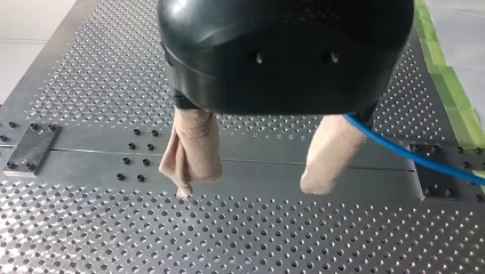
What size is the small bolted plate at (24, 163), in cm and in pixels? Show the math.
Physical span: about 9.8 cm
Opposite edges: (17, 174), (47, 124)
Span in the image = sqrt((47 - 17)^2 + (174 - 124)^2) = 58 px
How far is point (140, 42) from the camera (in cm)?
73.8
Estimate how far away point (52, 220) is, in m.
0.479
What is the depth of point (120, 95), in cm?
63.7
